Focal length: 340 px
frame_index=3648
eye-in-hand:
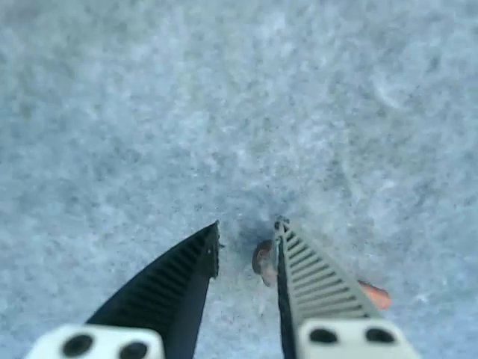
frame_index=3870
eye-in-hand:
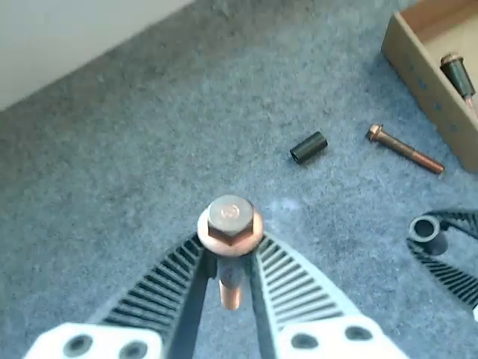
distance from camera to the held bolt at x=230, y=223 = 4.3 in
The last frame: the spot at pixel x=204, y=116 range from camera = 14.8 in
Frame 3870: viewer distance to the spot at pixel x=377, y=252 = 11.9 in
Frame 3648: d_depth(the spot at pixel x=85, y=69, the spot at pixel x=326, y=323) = 1.0 in
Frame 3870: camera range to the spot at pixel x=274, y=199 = 13.2 in
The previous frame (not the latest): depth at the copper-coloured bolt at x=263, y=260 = 5.6 in
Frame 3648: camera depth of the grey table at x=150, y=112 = 4.3 in
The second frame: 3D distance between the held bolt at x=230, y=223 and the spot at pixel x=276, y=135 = 9.9 in
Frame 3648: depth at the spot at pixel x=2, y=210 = 5.2 in
